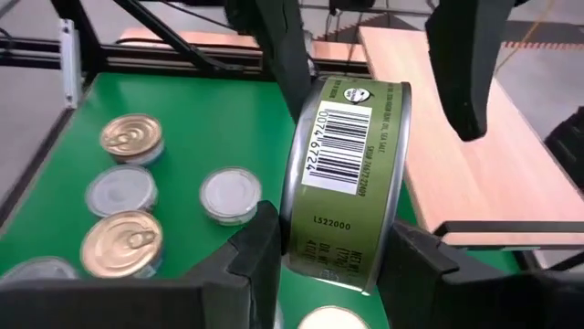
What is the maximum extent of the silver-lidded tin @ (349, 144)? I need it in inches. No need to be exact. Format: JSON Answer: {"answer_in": 3}
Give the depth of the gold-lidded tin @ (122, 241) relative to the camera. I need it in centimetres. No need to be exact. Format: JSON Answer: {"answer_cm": 35}
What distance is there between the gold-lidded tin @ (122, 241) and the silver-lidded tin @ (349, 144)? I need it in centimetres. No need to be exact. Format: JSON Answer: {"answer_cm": 36}
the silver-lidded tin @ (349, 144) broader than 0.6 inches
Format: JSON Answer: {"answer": true}
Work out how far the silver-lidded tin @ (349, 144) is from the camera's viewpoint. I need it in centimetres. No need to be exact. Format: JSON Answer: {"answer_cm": 9}
